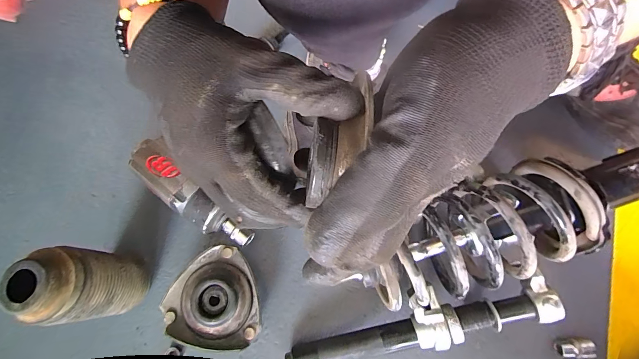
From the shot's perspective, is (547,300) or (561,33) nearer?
(561,33)

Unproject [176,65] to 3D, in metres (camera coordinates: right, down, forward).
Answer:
(-0.076, -0.061, 0.168)

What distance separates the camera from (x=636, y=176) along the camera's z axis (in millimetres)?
406

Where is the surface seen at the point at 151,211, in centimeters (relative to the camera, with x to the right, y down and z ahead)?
(-25.6, 4.9, 48.4)

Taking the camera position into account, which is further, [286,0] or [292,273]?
[292,273]

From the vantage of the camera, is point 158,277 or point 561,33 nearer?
point 561,33

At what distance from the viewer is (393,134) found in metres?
0.117

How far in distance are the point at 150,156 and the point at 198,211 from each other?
10.7 centimetres

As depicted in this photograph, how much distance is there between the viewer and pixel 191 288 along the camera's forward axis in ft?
1.368

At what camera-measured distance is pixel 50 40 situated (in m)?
0.575

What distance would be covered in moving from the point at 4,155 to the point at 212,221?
1.281ft

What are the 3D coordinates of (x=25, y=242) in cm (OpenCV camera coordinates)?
(-43.9, 9.4, 46.9)

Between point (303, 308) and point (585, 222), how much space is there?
35.0cm

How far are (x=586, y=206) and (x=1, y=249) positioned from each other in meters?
0.770

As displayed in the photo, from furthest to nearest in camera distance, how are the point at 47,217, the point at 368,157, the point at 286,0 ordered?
the point at 47,217, the point at 286,0, the point at 368,157

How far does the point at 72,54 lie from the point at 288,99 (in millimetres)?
627

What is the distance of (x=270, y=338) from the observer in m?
0.438

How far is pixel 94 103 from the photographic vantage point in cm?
54.7

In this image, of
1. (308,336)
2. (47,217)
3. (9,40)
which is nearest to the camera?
(308,336)

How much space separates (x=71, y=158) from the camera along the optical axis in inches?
20.00

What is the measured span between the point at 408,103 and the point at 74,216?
54.8cm

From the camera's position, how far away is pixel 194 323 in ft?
1.325

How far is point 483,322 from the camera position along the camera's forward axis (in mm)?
378
